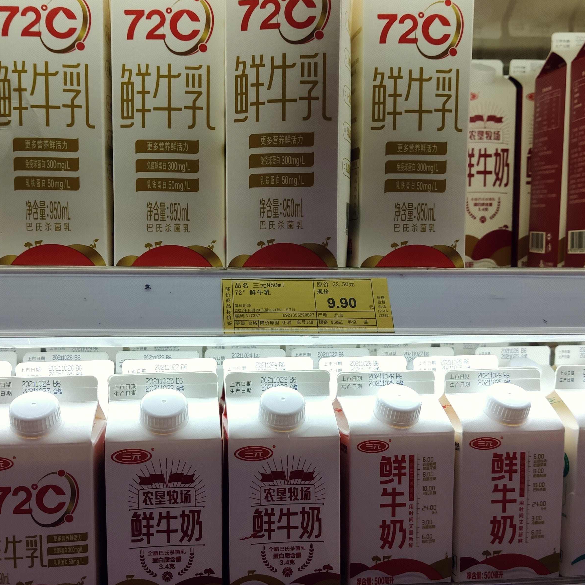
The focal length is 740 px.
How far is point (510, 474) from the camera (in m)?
0.49
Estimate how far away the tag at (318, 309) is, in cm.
44.2
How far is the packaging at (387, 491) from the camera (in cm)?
51.2
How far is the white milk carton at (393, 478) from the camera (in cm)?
51.2
